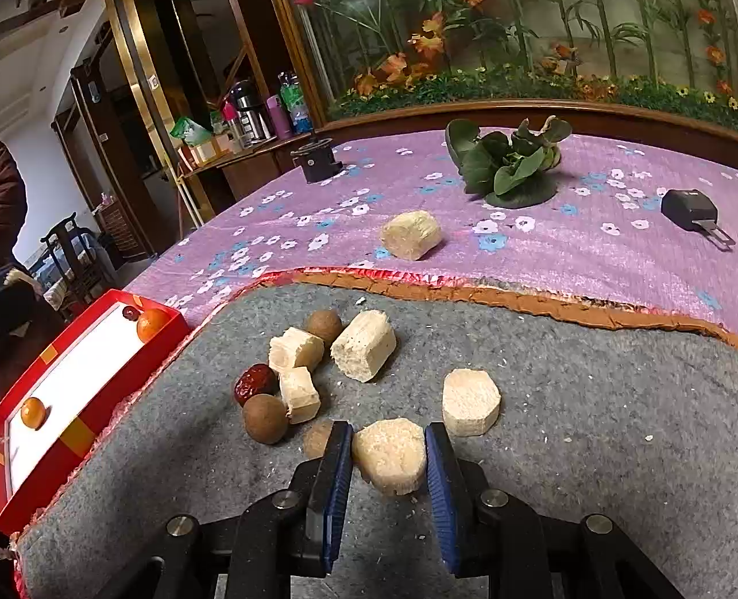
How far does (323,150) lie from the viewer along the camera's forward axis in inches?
21.06

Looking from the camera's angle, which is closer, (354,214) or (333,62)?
(354,214)

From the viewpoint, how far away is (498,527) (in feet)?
0.200

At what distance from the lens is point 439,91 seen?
3.777ft

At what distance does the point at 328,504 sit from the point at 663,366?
0.164 metres

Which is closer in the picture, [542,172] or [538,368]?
[538,368]

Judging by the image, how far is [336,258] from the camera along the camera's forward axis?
0.308 metres

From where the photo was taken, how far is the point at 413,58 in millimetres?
1104

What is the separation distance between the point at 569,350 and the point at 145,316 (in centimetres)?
31.7

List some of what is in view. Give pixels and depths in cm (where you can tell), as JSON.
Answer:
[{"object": "black key fob", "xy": [690, 209]}, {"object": "grey mat", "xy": [578, 383], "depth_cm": 14.1}, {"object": "small black block", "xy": [315, 163], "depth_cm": 53.9}, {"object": "green leafy plant", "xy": [509, 168], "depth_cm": 31.6}, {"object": "dark date", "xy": [130, 312], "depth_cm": 34.4}, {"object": "red date", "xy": [255, 384], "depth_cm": 18.3}]

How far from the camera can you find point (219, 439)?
17.4cm

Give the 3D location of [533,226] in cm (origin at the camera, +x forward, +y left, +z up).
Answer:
(26.5, -13.3, 6.3)

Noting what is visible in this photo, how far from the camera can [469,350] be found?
0.177 metres

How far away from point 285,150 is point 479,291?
4.978 ft

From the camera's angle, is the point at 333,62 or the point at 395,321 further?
the point at 333,62

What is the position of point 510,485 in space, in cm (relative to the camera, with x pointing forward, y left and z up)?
(11.6, -5.5, -7.1)

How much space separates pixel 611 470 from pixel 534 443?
3.6 cm

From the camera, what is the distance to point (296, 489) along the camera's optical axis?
8.1cm
